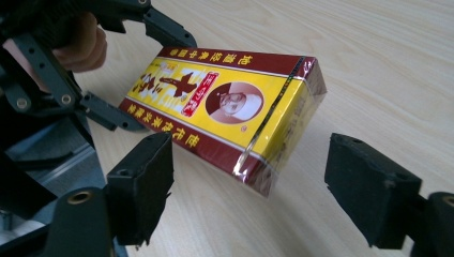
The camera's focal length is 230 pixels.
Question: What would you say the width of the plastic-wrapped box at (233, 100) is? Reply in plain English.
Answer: Just about 2.2 inches.

